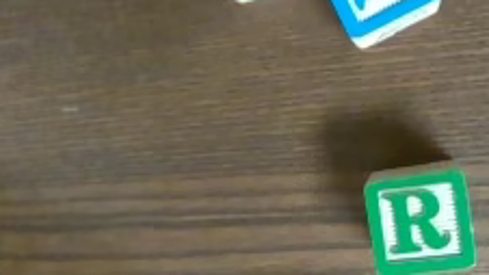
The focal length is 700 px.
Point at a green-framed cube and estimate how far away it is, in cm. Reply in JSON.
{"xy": [414, 195], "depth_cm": 21.2}
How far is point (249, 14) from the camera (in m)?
0.247
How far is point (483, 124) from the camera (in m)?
0.237
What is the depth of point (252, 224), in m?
0.253
